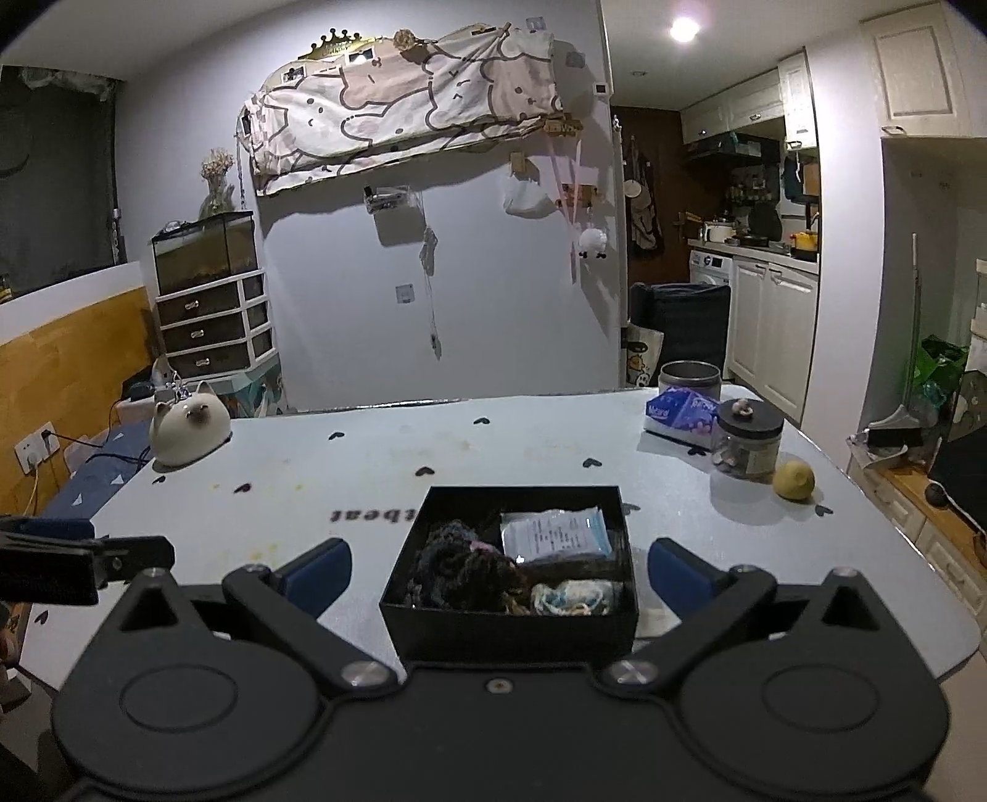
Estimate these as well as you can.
### If someone denied that the plastic packet at (553, 535) is farther from the camera than the blue tissue pack, would they be wrong or right?
Right.

### If this image were split down the middle into two tiles, which tile would hold the blue tissue pack, left or right?
Right.

### After spinning the image half a turn, is the blue tissue pack on the right-hand side?
No.

